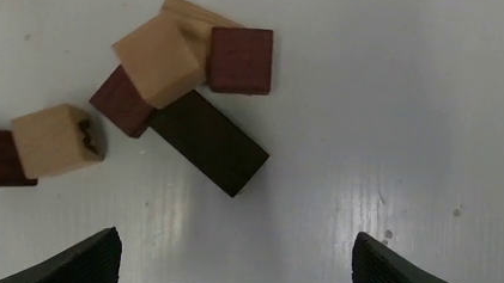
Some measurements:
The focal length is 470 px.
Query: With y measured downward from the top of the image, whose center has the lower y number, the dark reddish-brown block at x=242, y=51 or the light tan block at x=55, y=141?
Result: the dark reddish-brown block
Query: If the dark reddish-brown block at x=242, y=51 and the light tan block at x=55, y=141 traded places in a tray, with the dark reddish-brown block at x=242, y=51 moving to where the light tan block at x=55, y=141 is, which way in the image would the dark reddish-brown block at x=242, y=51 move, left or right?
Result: left
